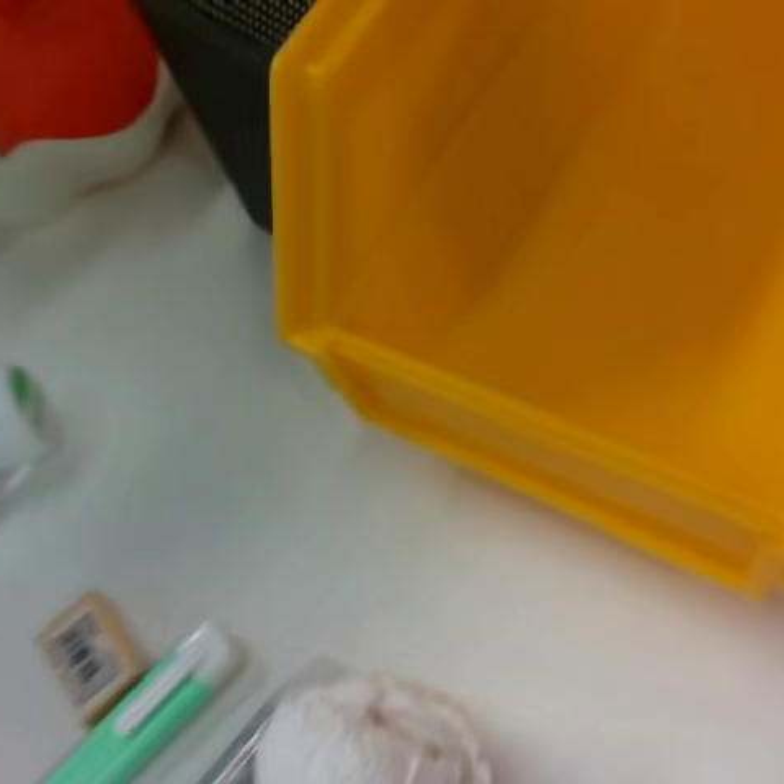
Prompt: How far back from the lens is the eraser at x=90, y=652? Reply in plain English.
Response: From the lens, the eraser at x=90, y=652 is about 28.1 cm away.

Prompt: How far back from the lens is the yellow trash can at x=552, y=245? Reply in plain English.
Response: From the lens, the yellow trash can at x=552, y=245 is about 31.2 cm away.

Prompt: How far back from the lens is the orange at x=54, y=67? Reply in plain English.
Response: From the lens, the orange at x=54, y=67 is about 36.2 cm away.

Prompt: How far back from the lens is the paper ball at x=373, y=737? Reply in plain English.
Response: From the lens, the paper ball at x=373, y=737 is about 21.7 cm away.

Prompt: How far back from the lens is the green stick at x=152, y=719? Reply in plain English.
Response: From the lens, the green stick at x=152, y=719 is about 26.6 cm away.

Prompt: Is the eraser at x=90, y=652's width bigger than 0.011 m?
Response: Yes.

